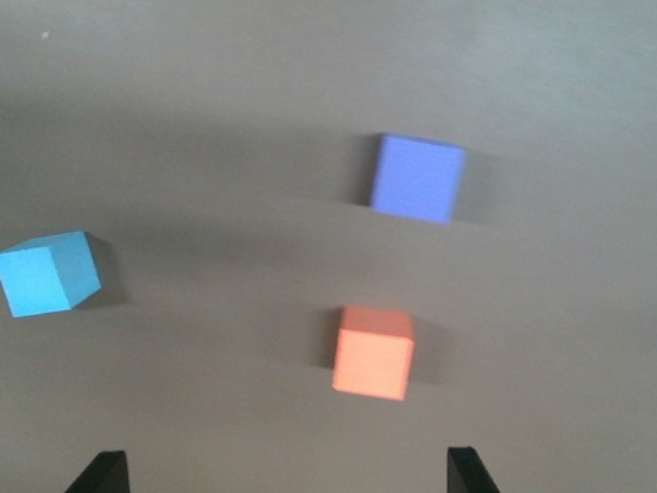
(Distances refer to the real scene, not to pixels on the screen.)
Input: What is the distance between the point at (240,147) and the point at (534,328), measured point to point?
Output: It comes to 0.326m.
Input: How far away does the point at (247,55) sit from the point where this was shot?
Output: I'd say 0.472m.
Input: How much farther from the viewer is the point at (144,474) than the point at (207,113)?
Output: About 0.121m.
Input: how far away is the point at (534,328) from the camera in this shot
Output: It's roughly 0.516m from the lens.
Input: Distance of the point at (189,151) from the lens?
Output: Approximately 0.501m.
